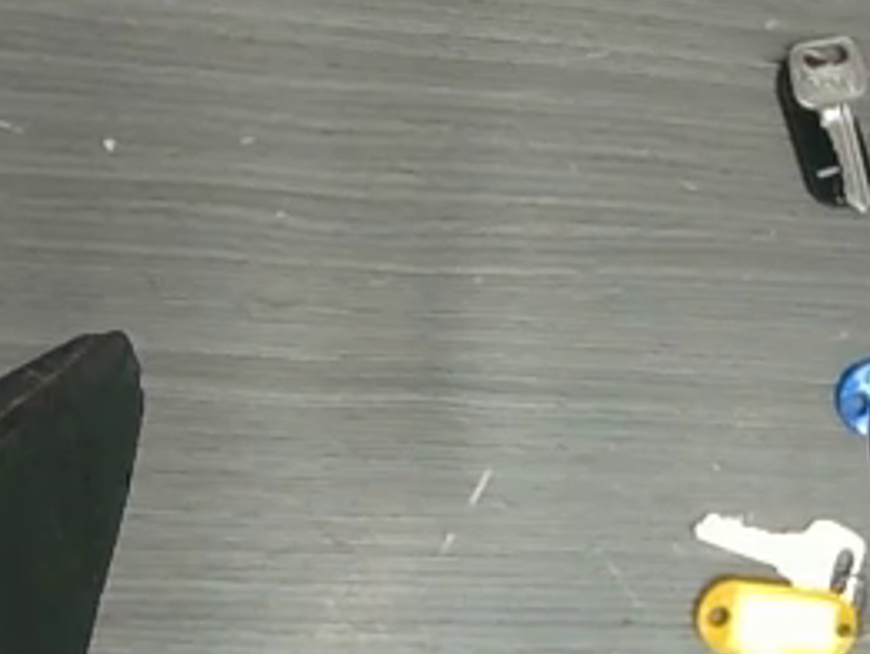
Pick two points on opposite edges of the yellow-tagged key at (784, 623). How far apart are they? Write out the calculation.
True size ≈ 4.9 cm
Edge pixels: (697, 614), (859, 632)
Size in pixels = √((859 - 697)² + (632 - 614)²) = 163 px
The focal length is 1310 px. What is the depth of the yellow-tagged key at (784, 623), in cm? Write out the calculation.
Depth = focal length × true size / size in pixels = 1310 × 4.9 / 163 = 39.4 cm
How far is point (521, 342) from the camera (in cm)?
37.1
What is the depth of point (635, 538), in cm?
37.2
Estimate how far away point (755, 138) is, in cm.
39.1
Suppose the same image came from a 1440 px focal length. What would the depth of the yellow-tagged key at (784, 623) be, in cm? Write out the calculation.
Depth = focal length × true size / size in pixels = 1440 × 4.9 / 163 = 43.3 cm
